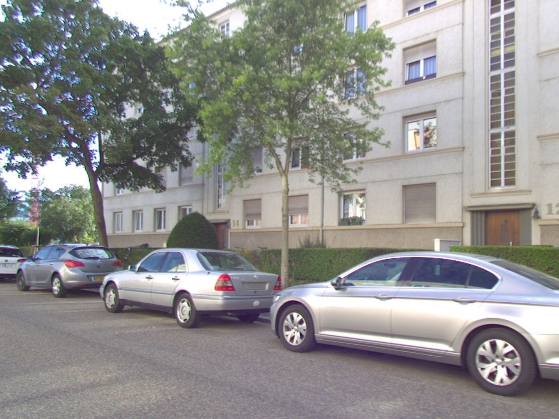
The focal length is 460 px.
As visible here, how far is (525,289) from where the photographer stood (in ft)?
14.5

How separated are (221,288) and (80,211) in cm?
6540

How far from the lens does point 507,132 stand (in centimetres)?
1743

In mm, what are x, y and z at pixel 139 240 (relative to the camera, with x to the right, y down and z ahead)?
(-10622, 2322, 35507)

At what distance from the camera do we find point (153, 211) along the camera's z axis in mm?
34412

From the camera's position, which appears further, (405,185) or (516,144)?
(405,185)

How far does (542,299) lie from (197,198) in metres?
27.5

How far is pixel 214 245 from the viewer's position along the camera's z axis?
22619 mm

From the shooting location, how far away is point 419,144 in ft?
64.5

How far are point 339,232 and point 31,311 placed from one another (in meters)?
14.0

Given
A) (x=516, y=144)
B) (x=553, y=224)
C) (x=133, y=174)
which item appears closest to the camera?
(x=553, y=224)

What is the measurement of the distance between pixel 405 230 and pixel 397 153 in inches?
135

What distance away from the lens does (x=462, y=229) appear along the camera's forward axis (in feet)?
58.3

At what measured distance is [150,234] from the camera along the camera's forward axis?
113 feet

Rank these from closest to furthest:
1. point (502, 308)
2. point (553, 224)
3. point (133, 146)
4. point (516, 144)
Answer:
point (502, 308)
point (553, 224)
point (516, 144)
point (133, 146)

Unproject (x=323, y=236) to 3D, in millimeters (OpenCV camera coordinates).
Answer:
(2228, 1337, 22767)

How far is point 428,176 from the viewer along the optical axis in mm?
19020

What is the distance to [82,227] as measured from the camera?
2334 inches

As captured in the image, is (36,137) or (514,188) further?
(514,188)

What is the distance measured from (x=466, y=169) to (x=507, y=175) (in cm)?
353

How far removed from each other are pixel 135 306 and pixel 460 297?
671cm

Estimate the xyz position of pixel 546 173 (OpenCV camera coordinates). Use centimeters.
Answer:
(959, -127, 1579)
